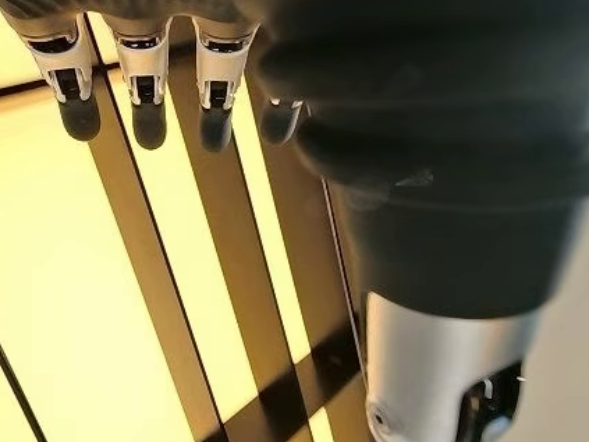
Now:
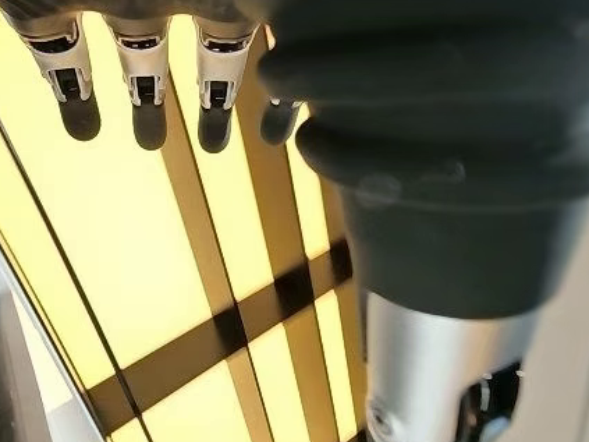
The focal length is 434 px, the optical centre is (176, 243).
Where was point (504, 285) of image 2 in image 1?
on the gripper
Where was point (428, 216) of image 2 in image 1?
on the gripper
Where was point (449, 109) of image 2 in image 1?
on the gripper
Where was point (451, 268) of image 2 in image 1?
on the gripper
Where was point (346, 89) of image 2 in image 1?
on the gripper
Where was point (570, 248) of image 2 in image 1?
on the gripper
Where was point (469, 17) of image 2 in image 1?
on the gripper
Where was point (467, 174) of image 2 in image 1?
on the gripper
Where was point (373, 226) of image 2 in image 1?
on the gripper
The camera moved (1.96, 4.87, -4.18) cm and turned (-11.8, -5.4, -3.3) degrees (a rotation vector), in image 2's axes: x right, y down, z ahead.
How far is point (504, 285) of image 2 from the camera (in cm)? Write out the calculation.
In image 1: it moves with the camera, so can't triangulate
Estimated depth: about 5.5 cm
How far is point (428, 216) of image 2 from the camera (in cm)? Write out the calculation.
In image 1: it moves with the camera, so can't triangulate
Estimated depth: about 5.5 cm
